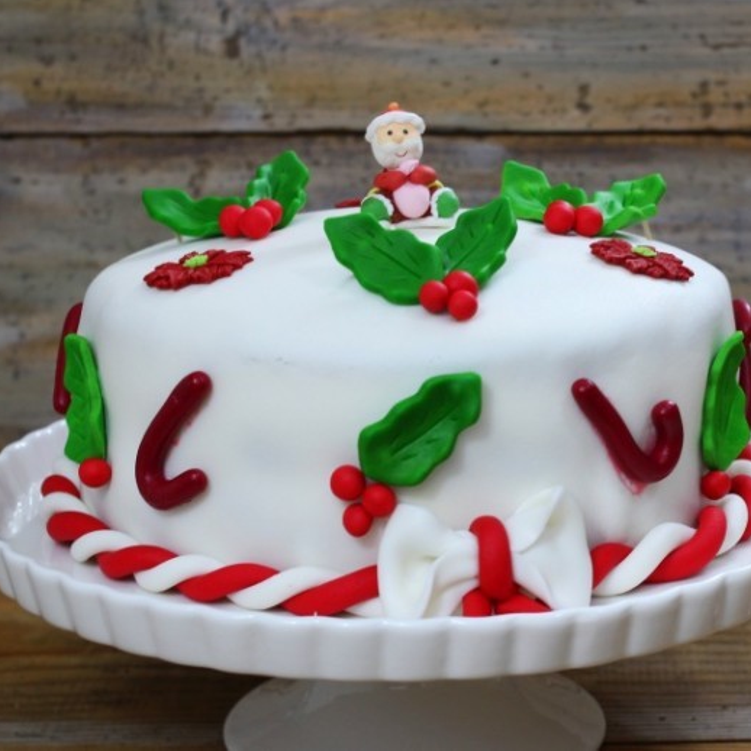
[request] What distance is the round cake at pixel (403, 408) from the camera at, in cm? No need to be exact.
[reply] Around 73 centimeters
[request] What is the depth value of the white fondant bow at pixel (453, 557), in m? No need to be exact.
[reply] Around 0.73 meters
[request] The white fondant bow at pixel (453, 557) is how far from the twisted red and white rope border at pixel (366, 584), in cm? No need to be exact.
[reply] Around 3 centimeters
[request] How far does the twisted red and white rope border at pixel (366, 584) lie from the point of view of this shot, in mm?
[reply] Around 734 millimeters
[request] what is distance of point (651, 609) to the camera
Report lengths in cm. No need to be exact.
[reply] Around 73 centimeters
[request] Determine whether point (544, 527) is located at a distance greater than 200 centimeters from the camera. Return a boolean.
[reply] False
